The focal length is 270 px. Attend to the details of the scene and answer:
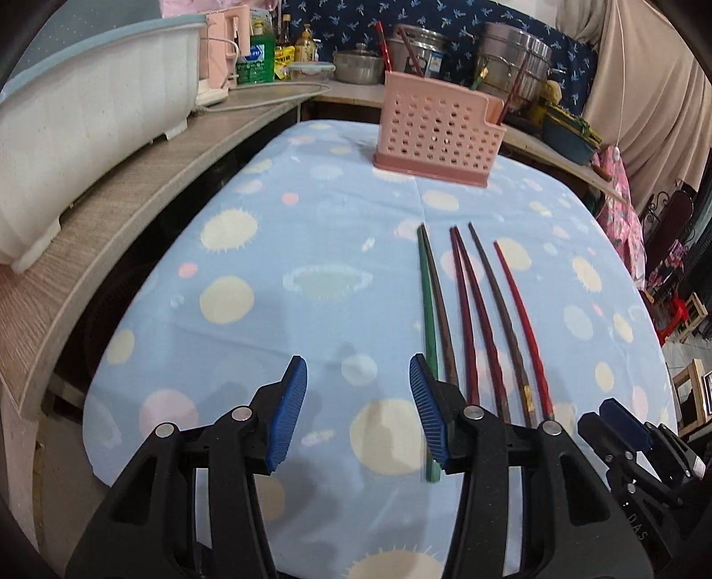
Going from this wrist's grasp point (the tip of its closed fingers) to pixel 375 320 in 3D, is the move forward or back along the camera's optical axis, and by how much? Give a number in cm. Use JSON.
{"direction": "forward", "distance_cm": 7.9}

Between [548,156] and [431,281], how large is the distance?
0.69m

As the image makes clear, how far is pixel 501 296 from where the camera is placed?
9.18 inches

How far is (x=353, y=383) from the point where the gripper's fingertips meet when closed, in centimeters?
5.3

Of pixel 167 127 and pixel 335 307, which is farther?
pixel 167 127

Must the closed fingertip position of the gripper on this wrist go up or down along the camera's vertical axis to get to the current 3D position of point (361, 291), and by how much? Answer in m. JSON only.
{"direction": "up", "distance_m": 0.033}

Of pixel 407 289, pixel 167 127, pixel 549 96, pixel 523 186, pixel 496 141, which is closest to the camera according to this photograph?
pixel 407 289

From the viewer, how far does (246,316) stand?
199 mm

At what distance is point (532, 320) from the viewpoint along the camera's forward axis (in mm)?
224

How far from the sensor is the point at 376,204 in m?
0.31

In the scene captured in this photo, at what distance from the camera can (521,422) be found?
0.529 ft

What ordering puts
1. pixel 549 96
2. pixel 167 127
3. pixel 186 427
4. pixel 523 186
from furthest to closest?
pixel 549 96 → pixel 523 186 → pixel 167 127 → pixel 186 427

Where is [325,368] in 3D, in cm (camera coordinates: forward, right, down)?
(18.1, -2.2, 5.4)

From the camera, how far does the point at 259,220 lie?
0.27 m

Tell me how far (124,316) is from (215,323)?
0.10 meters

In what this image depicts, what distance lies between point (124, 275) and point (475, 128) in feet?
2.26

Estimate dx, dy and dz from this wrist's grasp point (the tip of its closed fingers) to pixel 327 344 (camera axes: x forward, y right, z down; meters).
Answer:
(0.062, -0.021, 0.005)

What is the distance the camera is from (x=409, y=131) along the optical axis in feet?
1.07

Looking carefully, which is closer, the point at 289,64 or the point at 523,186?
the point at 523,186

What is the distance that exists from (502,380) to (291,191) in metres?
0.30

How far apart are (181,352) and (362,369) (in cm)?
13.6

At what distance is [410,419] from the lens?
0.16 metres

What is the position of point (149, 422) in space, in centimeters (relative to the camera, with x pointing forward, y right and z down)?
(13.2, -14.4, 9.3)

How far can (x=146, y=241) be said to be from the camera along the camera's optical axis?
0.47 m

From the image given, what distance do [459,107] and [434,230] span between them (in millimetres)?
184

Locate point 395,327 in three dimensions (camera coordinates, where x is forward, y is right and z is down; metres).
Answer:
(0.207, 0.030, 0.029)

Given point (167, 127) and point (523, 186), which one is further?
point (523, 186)
